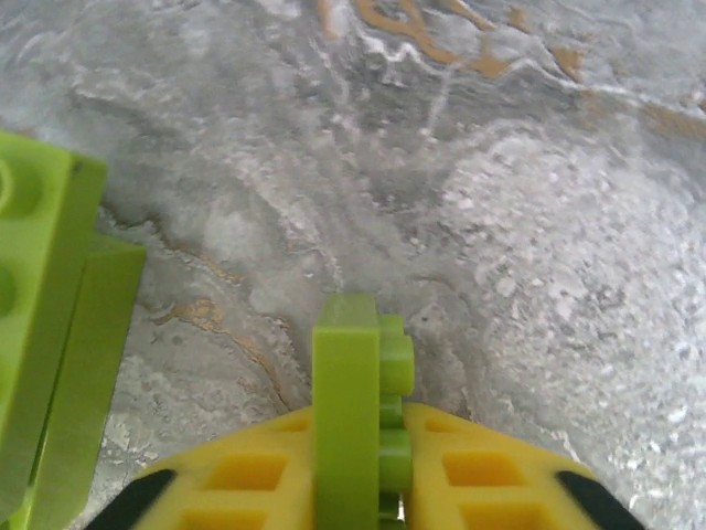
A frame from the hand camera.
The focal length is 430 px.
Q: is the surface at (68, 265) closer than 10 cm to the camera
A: yes
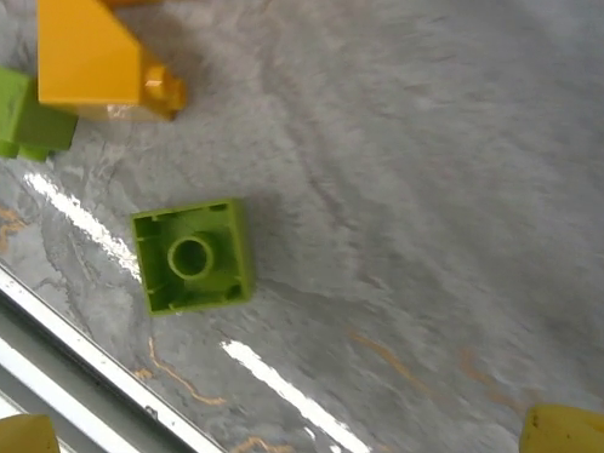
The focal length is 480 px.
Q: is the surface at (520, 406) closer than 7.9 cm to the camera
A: no
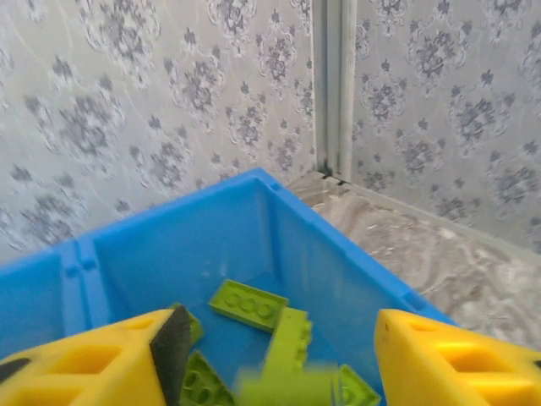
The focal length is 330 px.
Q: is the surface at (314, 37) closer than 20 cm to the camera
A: no
